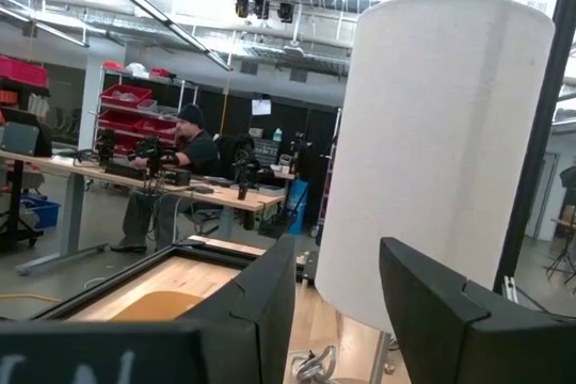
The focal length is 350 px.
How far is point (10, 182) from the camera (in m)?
2.599
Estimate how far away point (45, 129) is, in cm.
233.1
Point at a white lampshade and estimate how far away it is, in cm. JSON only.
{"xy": [449, 59], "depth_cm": 23.3}
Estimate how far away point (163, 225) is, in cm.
238.5
